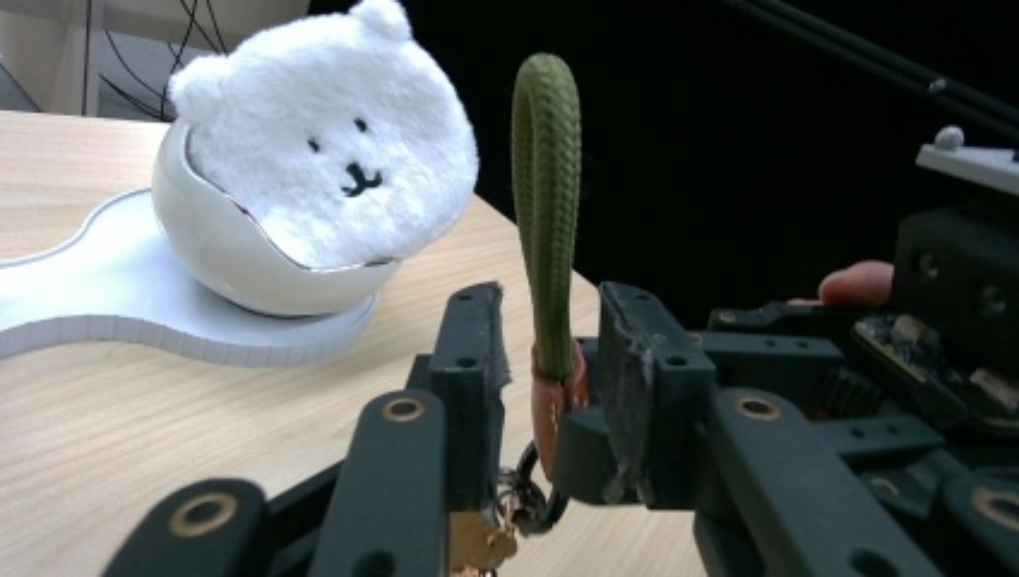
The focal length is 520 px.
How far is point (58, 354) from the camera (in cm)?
23.3
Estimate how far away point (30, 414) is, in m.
0.208
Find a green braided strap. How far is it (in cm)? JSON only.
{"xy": [546, 102], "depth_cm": 8.5}
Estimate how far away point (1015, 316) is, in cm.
12.2
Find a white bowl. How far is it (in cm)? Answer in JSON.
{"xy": [224, 248], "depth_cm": 23.7}
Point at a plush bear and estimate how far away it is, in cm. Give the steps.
Location: (330, 135)
Opposite edges: (224, 189), (455, 95)
Apparent size = √((455 - 224)² + (189 - 95)²) = 249 px
True size ≈ 12.6 cm
Depth = focal length · true size / apparent size = 520 · 12.6 / 249 = 26.3 cm
